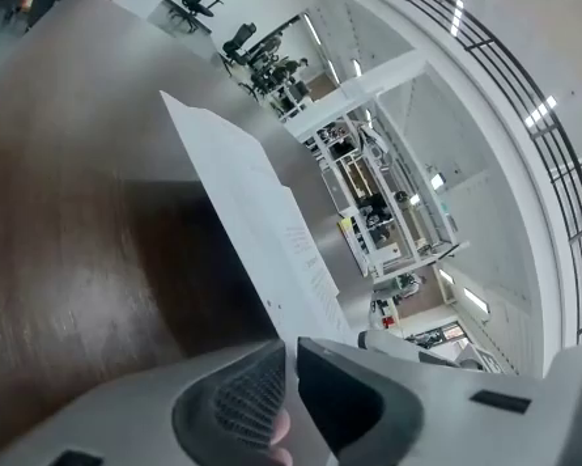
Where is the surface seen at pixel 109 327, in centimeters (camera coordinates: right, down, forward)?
(-11.2, 5.8, 8.7)

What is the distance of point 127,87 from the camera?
163 mm

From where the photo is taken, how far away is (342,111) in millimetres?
2185

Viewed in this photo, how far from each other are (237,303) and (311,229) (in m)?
0.32

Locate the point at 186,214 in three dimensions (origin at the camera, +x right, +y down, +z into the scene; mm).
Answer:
(-102, -19, 179)

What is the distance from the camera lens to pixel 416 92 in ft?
9.43

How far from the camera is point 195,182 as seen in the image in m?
0.21

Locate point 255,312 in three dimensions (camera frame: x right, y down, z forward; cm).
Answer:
(-3.8, 8.5, 19.9)

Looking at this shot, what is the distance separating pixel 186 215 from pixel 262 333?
14.4 centimetres

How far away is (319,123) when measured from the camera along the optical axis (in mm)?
2266

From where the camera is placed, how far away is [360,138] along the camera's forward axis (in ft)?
6.96

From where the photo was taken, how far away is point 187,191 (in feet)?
0.63

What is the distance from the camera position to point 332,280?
1.441ft

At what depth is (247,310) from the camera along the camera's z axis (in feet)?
0.63
